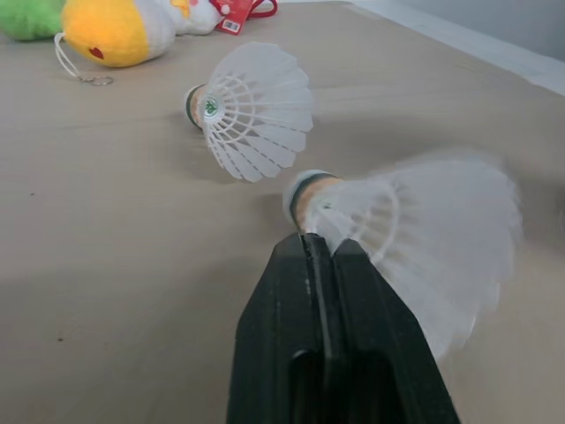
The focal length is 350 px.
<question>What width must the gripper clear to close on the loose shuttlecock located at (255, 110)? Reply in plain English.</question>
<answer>A grasp on the loose shuttlecock located at (255, 110) requires a jaw opening of about 0.060 metres.</answer>
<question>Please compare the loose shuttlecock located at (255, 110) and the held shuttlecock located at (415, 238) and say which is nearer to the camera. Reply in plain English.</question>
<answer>Between the loose shuttlecock located at (255, 110) and the held shuttlecock located at (415, 238), the one that comes first in depth is the held shuttlecock.</answer>
